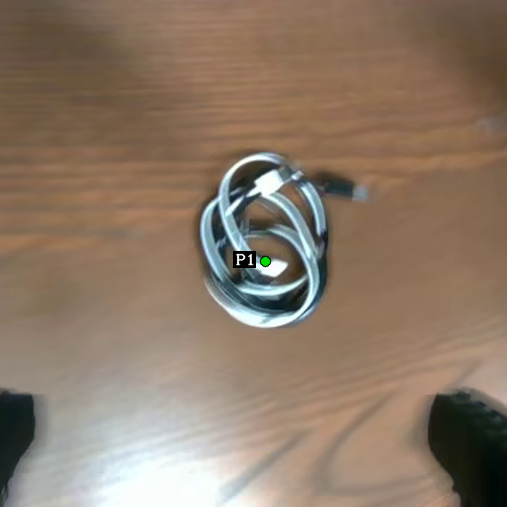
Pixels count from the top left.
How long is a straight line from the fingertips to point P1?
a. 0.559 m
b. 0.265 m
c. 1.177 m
b

